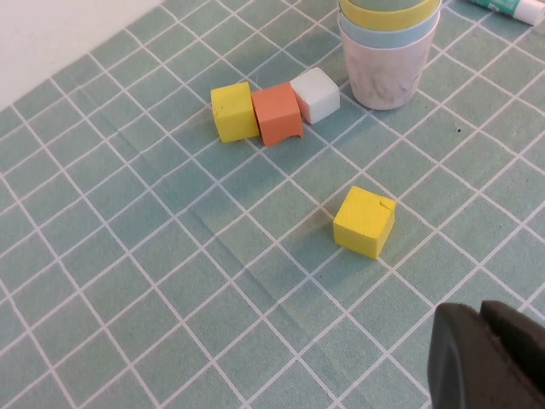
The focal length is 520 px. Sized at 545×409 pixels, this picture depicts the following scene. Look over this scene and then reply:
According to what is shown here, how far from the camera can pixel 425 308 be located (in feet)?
1.213

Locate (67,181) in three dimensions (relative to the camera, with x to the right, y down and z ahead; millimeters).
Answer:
(-189, -26, 478)

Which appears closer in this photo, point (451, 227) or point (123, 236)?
point (451, 227)

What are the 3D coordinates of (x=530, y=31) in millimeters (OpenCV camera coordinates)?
(240, -167, 491)

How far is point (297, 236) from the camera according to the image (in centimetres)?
41.3

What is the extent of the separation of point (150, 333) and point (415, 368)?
0.192m

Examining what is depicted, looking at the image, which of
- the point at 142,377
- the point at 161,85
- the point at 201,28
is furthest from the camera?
the point at 201,28

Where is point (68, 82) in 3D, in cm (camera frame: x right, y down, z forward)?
(-21.4, -13.2, 54.4)

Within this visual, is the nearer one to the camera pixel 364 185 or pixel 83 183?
pixel 364 185

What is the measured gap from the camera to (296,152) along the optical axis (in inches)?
17.95

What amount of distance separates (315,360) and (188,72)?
316 mm

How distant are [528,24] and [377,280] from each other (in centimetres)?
30.1

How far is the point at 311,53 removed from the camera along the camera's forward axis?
0.516m

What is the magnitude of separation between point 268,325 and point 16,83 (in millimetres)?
370

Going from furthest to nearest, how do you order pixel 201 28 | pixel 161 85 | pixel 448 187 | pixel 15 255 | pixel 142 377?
pixel 201 28, pixel 161 85, pixel 15 255, pixel 448 187, pixel 142 377

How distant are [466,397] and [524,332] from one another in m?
0.027

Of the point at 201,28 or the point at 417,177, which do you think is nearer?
the point at 417,177

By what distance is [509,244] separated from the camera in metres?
0.386

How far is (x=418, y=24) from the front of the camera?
37.2cm

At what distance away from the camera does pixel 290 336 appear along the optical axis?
373 millimetres

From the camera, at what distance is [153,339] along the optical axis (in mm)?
388

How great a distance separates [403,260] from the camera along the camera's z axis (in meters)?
0.391

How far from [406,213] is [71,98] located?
1.160 ft
